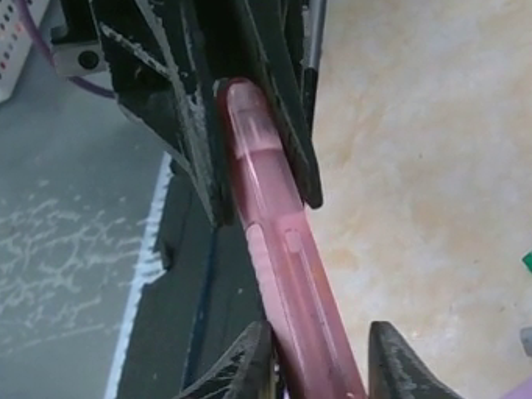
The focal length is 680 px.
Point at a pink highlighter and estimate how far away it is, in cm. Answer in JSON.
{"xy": [325, 387], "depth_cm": 12.8}
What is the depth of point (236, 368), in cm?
11.3
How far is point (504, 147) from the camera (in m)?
0.364
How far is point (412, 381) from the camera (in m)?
0.107
